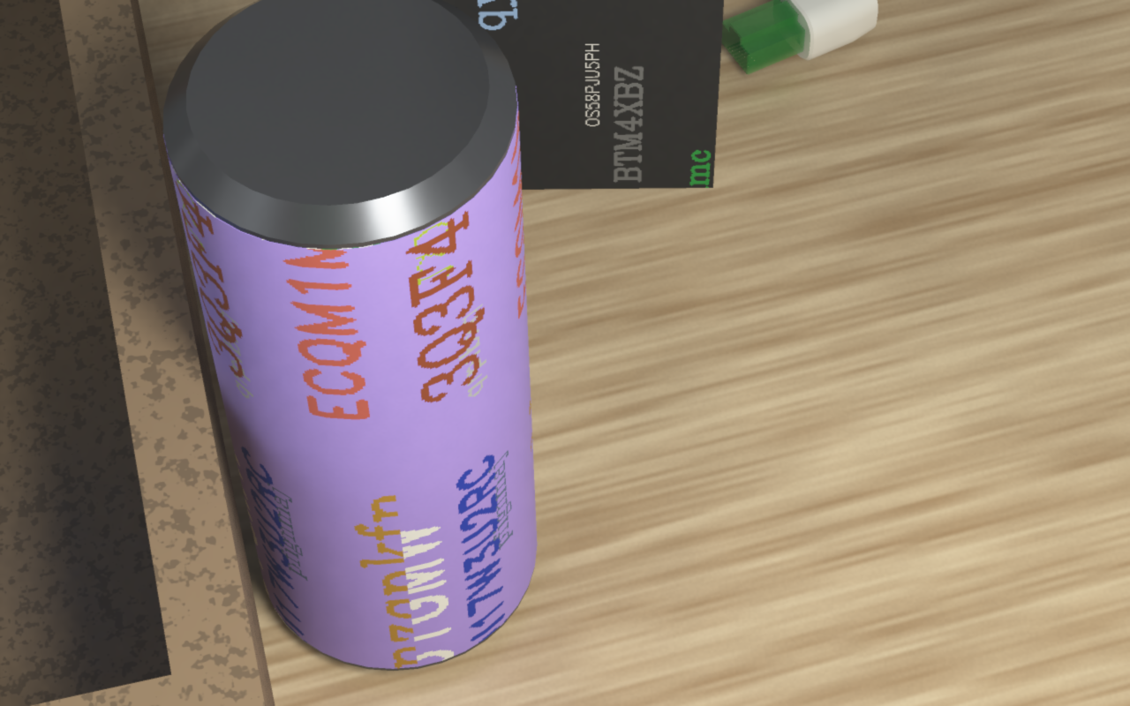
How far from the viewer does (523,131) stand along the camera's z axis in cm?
49.8

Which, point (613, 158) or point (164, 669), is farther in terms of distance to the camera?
point (613, 158)

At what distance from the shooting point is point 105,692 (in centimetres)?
35.9

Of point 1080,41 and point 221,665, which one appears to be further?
point 1080,41

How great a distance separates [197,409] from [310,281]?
53 mm

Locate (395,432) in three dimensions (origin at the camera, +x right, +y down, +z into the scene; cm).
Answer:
(-2.7, 1.3, 37.9)

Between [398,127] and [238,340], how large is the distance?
4.6 centimetres

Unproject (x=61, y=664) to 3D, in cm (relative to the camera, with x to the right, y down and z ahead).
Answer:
(-9.4, 5.8, 44.4)

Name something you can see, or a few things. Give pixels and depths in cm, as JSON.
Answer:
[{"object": "plug", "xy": [795, 30], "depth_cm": 52.7}]

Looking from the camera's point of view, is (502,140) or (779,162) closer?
(502,140)

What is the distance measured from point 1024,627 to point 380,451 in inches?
5.49

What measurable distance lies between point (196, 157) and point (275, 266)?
0.02m

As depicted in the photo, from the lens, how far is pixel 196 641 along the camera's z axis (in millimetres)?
364

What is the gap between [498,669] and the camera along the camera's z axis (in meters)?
0.45

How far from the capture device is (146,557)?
45.7cm

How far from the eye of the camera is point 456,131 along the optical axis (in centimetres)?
34.6

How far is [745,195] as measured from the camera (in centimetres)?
51.3

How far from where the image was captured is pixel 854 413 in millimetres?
479
